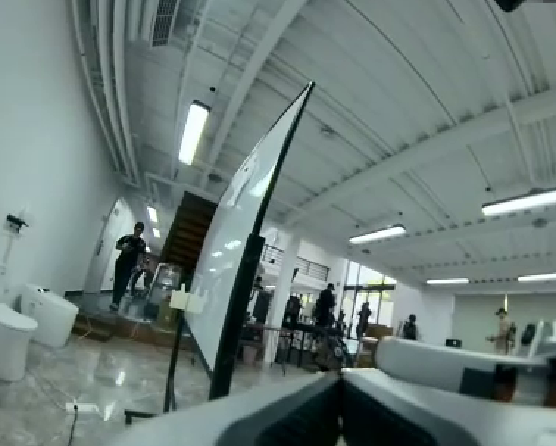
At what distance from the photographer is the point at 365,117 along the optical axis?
193.3 centimetres

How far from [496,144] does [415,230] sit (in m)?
2.209

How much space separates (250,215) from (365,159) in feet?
7.480

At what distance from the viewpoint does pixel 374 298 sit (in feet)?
13.180

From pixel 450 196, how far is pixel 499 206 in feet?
2.297

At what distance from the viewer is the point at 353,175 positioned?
277.6 centimetres

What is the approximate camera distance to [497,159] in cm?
156.8

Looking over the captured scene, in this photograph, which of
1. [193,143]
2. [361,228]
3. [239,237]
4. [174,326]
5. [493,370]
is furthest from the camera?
[361,228]

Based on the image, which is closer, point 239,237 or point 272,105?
point 239,237

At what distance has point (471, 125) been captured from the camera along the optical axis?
55.61 inches

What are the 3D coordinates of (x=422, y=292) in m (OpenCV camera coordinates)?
(3.210, 1.496, 4.075)

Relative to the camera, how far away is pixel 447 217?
8.998 feet

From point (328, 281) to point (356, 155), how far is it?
8.720 ft

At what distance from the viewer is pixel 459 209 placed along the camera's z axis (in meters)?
2.482

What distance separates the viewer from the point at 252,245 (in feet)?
1.519

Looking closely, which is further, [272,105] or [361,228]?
[361,228]

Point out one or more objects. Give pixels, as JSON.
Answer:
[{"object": "white board", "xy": [243, 233]}]

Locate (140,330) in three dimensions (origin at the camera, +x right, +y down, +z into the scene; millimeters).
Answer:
(-2177, 1518, 3023)
